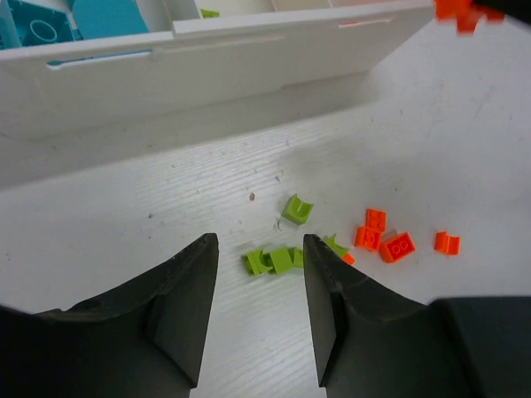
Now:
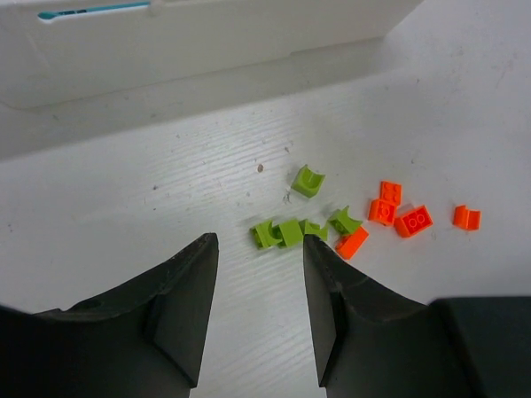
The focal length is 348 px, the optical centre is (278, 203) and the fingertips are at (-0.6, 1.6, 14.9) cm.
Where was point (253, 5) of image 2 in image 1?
[247, 50]
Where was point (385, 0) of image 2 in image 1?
[370, 42]
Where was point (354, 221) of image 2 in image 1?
[341, 248]
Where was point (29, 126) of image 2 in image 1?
[29, 156]
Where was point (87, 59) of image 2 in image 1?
[88, 97]
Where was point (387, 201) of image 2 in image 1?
[372, 228]
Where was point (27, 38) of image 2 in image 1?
[34, 82]
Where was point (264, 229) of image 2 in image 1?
[255, 257]
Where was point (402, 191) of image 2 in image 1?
[386, 219]
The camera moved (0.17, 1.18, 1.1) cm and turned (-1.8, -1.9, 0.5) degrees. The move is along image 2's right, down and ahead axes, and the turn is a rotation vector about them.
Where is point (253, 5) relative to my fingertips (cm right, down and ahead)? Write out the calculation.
Match in image 1: (247, 50)
Lens distortion: small
With the camera's turn undone = (247, 50) rotated by (1.8, 1.9, -0.5) degrees = (257, 37)
Disparity in y = 37 - 5 = 32 px
Pixels from centre = 37 - 203 = -166 px
Depth = (focal length × move down - pixels from centre × move ahead) / disparity = (348 × 1.18 - (-166) × 1.1) / 32 = (410.64 - (-182.6)) / 32 = 593.24 / 32 = 18.5 cm
Right of the camera = (x - centre x) × depth / focal length = (253 - 278) × 18.5 / 348 = -1.3 cm
Down from the camera = (y - centre y) × depth / focal length = (5 - 203) × 18.5 / 348 = -10.5 cm
From the fingertips = (right, down, depth) - fingertips = (-1.3, -10.5, 18.5) - (-0.6, 1.6, 14.9) = (-0.7, -12.1, 3.6) cm
If I closed now, would that point be between the fingertips? no
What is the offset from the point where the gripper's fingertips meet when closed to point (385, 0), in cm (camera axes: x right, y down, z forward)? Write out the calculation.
Match in image 1: (370, 42)
Lens distortion: small
With the camera's turn undone = (370, 42) rotated by (1.8, 1.9, -0.5) degrees = (382, 26)
Disparity in y = 26 - 0 = 26 px
Pixels from centre = 26 - 203 = -177 px
Depth = (focal length × move down - pixels from centre × move ahead) / disparity = (348 × 1.18 - (-177) × 1.1) / 26 = (410.64 - (-194.7)) / 26 = 605.34 / 26 = 23.3 cm
Right of the camera ≈ 7.2 cm
Down from the camera ≈ -13.8 cm
From the fingertips = (right, down, depth) - fingertips = (7.2, -13.8, 23.3) - (-0.6, 1.6, 14.9) = (7.8, -15.4, 8.4) cm
If I closed now, would that point be between the fingertips? no
